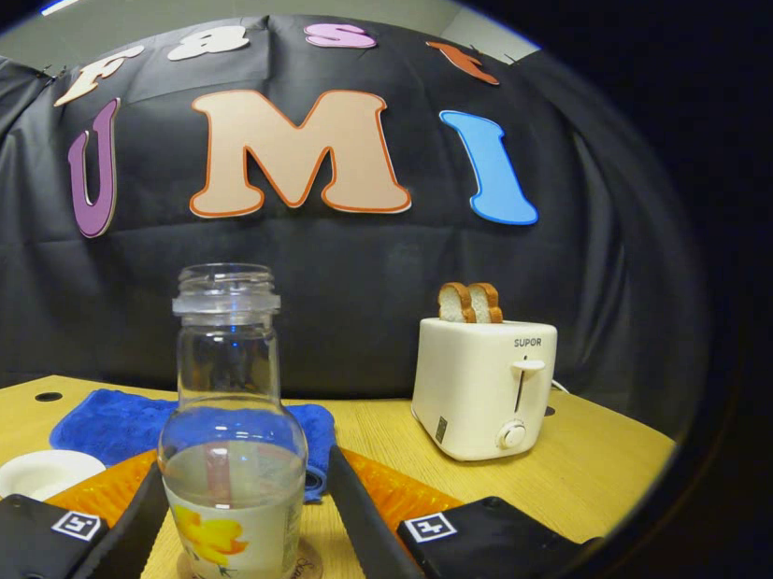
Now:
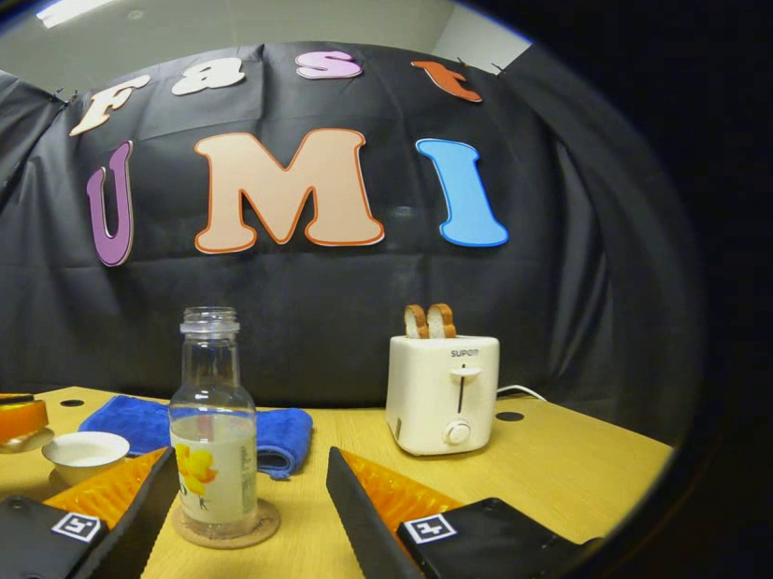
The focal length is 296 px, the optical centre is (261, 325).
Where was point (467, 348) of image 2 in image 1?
[530, 337]
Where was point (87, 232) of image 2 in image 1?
[67, 201]
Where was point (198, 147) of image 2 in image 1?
[196, 103]
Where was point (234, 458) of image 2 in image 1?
[279, 520]
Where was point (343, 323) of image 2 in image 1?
[364, 302]
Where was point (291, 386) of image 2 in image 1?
[298, 373]
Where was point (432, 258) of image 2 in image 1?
[462, 232]
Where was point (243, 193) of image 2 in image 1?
[248, 151]
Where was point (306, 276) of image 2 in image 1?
[320, 247]
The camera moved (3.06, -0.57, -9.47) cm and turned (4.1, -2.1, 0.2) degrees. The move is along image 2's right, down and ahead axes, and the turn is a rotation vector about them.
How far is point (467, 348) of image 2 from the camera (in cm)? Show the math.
Same point in image 1: (530, 337)
Lens distortion: too large to triangulate
Depth ≈ 28.8 cm
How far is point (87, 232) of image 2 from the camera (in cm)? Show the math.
Same point in image 1: (67, 201)
Lens distortion: too large to triangulate
Depth ≈ 65.2 cm
